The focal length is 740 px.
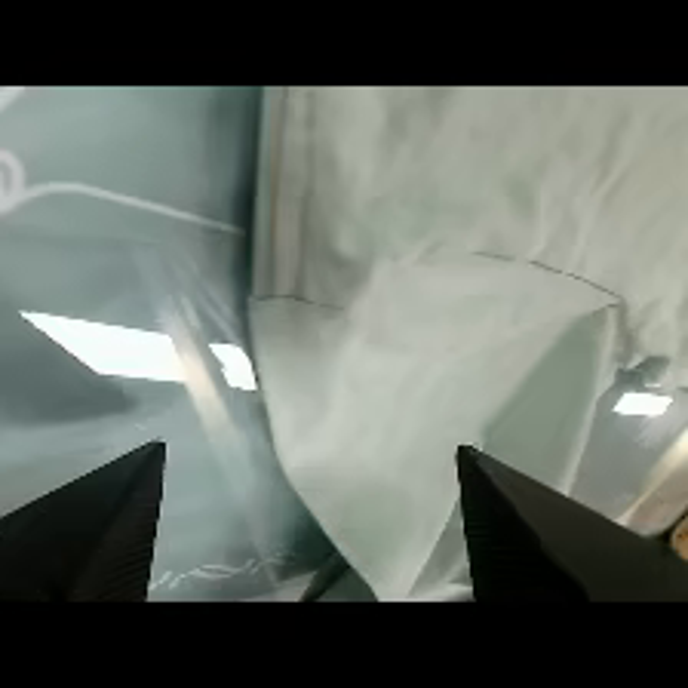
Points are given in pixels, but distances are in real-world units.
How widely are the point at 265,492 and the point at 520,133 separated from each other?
0.441 feet

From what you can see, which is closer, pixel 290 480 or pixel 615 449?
pixel 290 480

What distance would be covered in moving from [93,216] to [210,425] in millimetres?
77

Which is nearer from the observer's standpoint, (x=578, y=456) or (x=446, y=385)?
(x=446, y=385)

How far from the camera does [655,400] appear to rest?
431mm

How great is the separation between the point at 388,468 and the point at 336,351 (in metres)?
0.09

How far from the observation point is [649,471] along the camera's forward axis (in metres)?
0.53

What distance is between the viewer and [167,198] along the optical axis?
150 mm

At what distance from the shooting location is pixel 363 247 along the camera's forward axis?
18.8 centimetres

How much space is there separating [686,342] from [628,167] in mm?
186

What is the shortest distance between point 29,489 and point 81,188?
80mm

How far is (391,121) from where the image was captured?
0.17m

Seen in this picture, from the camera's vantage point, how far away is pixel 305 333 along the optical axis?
7.74 inches

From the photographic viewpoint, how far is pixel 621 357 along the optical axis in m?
0.35

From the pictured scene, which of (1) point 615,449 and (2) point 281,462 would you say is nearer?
(2) point 281,462

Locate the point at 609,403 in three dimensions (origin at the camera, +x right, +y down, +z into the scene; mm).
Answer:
(151, 25, 385)

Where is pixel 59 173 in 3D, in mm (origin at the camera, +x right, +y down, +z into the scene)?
(-47, -33, 134)

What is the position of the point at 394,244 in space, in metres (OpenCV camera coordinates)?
(0.019, -0.029, 0.194)

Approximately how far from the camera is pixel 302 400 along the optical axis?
215 millimetres

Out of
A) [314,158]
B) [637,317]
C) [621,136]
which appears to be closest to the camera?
[314,158]

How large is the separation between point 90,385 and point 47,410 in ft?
0.04

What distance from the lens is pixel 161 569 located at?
232 millimetres

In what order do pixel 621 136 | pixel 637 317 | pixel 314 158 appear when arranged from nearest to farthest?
pixel 314 158
pixel 621 136
pixel 637 317
